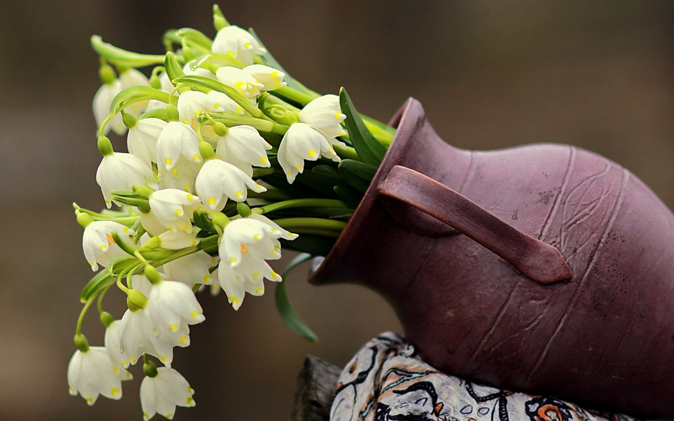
Query: Does the gap between the lens and the green leaf at 286,303 exceed 90 centimeters? Answer yes or no.
Result: No
Query: How far is it from the green leaf at 286,303 over to the jug handle at 476,224?
Result: 14.5 centimeters
Query: Along the viewing direction, how far away is the jug handle?
Result: 27.8 centimeters
Query: What distance separates the green stem at 299,205 from the camera?
Result: 30.6 centimeters
Query: From pixel 413,289, how far is the green stem at 299,205?
Result: 6.2 centimeters
Query: Pixel 316,129 vs pixel 413,289, which is nearer the lens?
Result: Pixel 316,129
